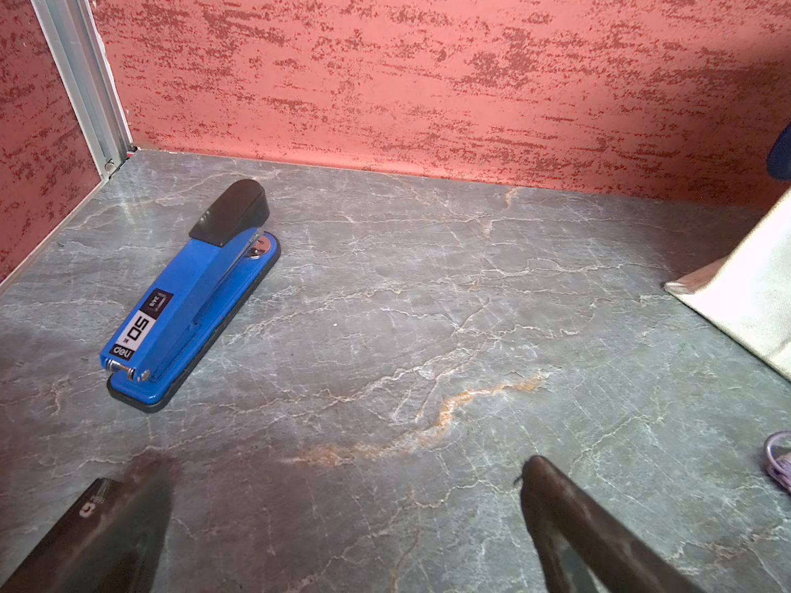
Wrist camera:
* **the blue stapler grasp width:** 0.052m.
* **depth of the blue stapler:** 0.210m.
